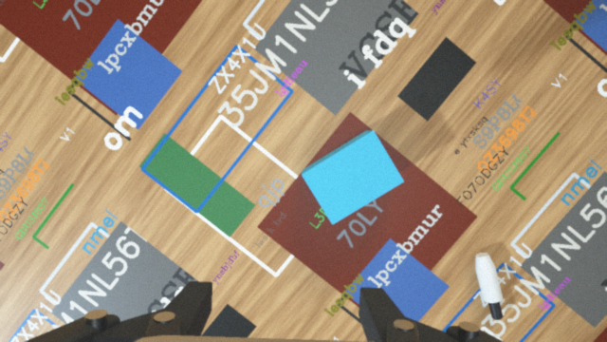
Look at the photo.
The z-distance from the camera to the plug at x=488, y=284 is 20.1 centimeters.
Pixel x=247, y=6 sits 19.9 centimeters from the camera.
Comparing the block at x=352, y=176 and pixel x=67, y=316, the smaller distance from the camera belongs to the block at x=352, y=176.
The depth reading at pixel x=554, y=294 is 21.1 centimeters.
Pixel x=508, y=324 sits 21.3 centimeters from the camera.
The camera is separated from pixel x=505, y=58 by 19.9 centimeters.
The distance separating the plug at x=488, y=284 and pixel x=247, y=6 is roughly 18.4 centimeters.
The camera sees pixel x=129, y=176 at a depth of 20.8 centimeters.
